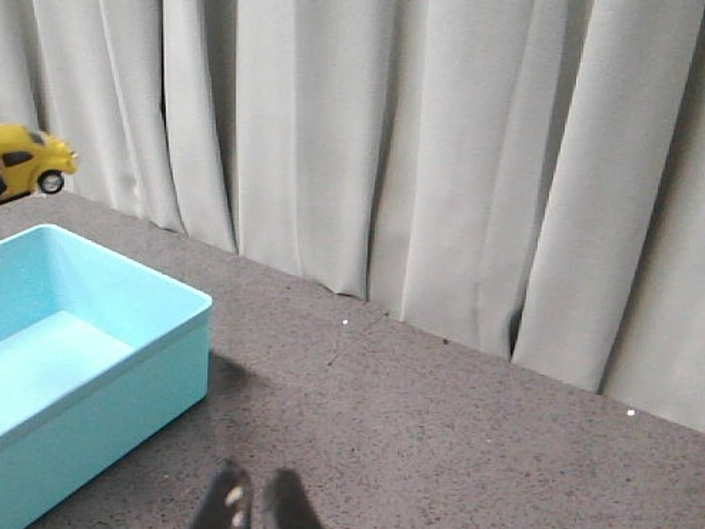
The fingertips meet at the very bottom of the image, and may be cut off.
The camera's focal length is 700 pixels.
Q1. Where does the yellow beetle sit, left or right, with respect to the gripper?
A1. left

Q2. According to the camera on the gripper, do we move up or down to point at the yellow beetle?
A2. up

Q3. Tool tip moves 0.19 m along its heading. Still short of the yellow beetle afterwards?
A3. Yes.

